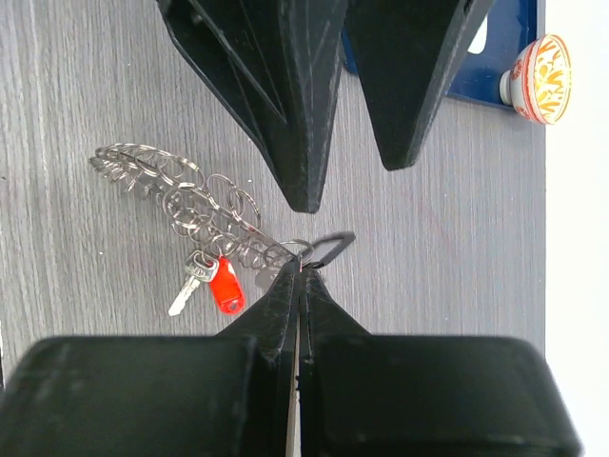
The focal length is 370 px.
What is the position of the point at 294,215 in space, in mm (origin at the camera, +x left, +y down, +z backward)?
(10, -11, -335)

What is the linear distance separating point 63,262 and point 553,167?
26.72 inches

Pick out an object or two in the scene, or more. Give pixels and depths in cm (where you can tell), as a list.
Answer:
- black key [331, 246]: 35.6 cm
- keyring [181, 195]
- red key [225, 283]: 29.4 cm

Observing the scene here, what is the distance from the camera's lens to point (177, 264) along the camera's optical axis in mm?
280

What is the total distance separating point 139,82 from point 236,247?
140 millimetres

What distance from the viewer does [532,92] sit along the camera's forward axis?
45.2 cm

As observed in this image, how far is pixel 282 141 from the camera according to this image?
11.7 cm

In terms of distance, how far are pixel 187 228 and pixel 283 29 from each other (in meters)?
0.223

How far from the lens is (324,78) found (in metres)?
0.096

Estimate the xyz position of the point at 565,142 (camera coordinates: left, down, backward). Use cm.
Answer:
(-41.8, -13.8, -59.3)

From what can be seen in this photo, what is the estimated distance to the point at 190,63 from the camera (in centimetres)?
12.3

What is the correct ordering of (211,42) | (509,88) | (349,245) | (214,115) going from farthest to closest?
(509,88) → (349,245) → (214,115) → (211,42)

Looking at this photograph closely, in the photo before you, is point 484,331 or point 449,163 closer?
point 449,163

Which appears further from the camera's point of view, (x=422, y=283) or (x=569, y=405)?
(x=569, y=405)

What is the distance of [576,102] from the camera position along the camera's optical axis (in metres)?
0.579

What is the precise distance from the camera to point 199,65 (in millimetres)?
122

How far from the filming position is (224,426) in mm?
31

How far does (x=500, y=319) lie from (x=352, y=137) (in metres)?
0.360
